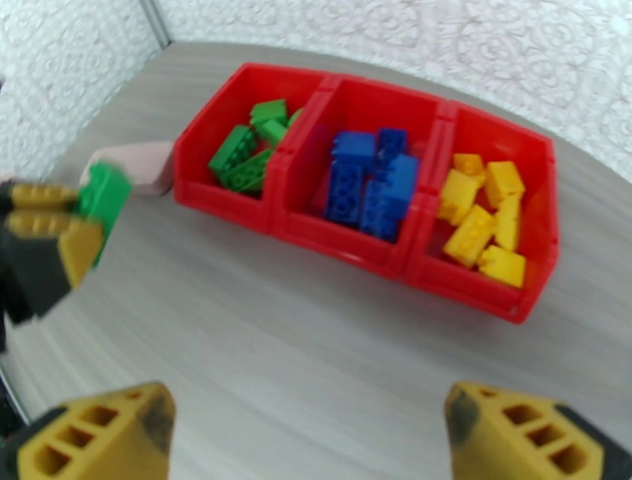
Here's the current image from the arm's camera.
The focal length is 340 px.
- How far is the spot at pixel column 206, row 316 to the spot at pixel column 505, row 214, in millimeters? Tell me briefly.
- Looks like 301 millimeters.
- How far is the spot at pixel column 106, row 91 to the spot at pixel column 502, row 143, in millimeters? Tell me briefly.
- Looks like 737 millimeters.
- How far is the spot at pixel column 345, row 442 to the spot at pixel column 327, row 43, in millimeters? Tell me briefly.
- Looks like 550 millimeters.
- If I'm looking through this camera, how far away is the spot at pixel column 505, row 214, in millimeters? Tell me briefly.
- Maybe 272 millimeters.
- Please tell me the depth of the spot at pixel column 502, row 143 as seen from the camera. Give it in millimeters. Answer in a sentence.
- It's 284 millimeters away.
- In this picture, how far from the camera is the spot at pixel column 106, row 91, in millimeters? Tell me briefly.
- Looks like 551 millimeters.
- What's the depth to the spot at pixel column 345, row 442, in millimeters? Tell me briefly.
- Close to 236 millimeters.
